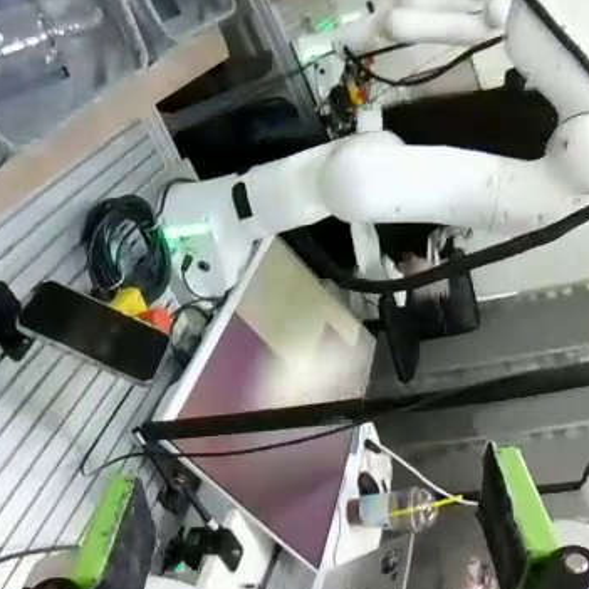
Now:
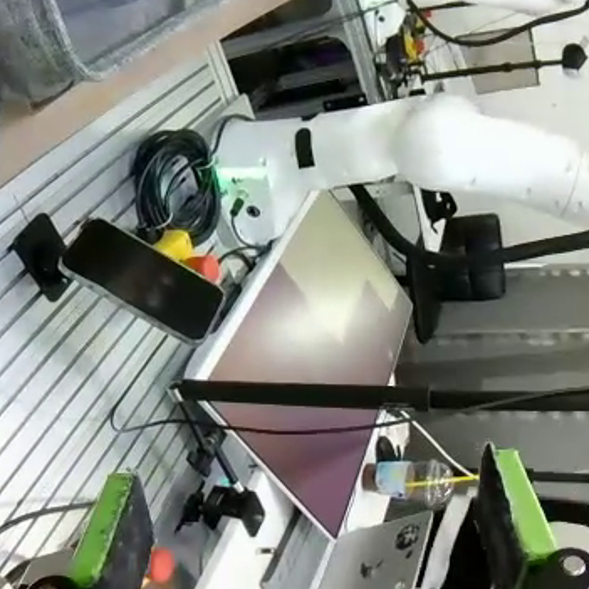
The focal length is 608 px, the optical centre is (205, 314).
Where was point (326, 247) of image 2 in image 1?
[281, 293]
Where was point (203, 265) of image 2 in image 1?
[154, 317]
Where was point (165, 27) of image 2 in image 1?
[83, 100]
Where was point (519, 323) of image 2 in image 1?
[500, 351]
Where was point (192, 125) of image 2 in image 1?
[138, 191]
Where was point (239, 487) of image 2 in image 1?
[213, 525]
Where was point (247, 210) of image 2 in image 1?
[197, 265]
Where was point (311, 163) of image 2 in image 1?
[249, 214]
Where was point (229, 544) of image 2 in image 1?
[208, 580]
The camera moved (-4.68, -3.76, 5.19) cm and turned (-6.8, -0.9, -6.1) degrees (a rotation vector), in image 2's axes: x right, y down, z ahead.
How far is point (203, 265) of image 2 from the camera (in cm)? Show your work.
Same point in image 1: (154, 317)
Lens distortion: small
Corrected for the turn = (154, 317) rotated by (6.8, 0.9, 6.1) degrees = (167, 240)
Shift in x = 167 − 203 = -36 px
Pixels from centre = 167 − 205 = -38 px
Depth = (focal length × move right − pixels from centre × move ahead) ÷ shift = (608 × (-4.68) − (-38) × 5.19) ÷ (-36) = (-2845.44 − (-197.22)) ÷ (-36) = -2648.22 ÷ (-36) = 73.6 cm
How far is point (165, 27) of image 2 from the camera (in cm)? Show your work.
Same point in image 1: (83, 100)
Lens distortion: too large to triangulate
Estimated depth ≈ 45.1 cm
